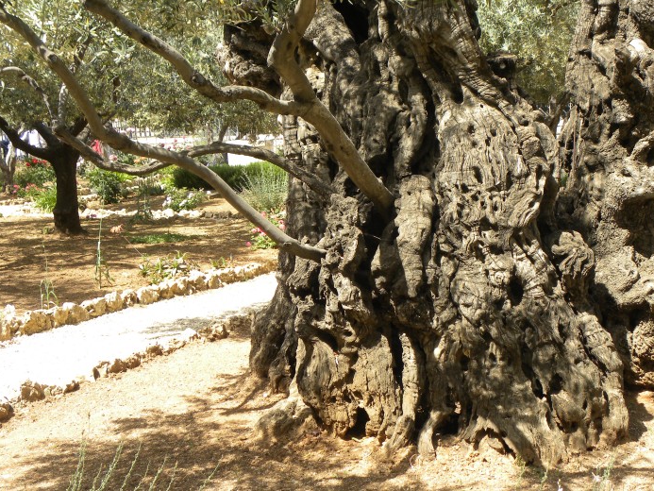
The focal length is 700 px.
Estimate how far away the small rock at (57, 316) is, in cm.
767.2
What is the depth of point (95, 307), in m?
8.094
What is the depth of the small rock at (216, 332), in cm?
746.5
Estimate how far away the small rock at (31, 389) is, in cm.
567.6
